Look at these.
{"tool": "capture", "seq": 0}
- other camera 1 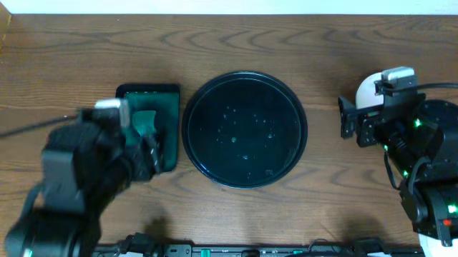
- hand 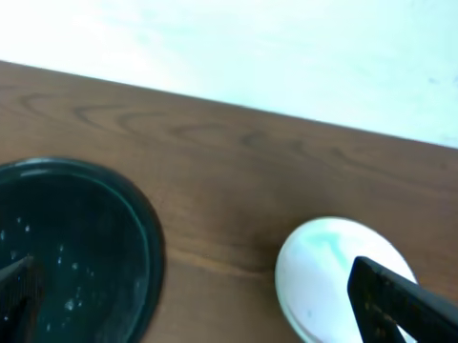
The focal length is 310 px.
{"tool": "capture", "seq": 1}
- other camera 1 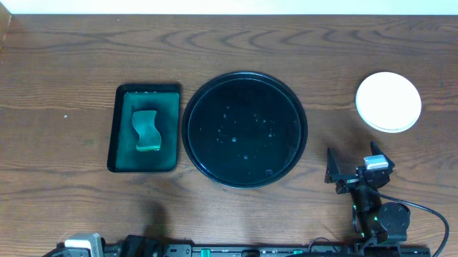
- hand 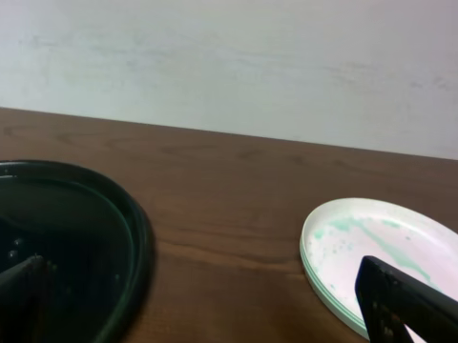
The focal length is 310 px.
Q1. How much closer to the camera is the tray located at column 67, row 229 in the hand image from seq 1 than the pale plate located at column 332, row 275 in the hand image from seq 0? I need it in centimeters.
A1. 7.7 centimetres.

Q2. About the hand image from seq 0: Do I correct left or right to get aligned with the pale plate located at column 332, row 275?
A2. Right.

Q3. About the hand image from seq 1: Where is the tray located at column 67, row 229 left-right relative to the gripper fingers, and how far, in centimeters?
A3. Left by 14.7 centimetres.

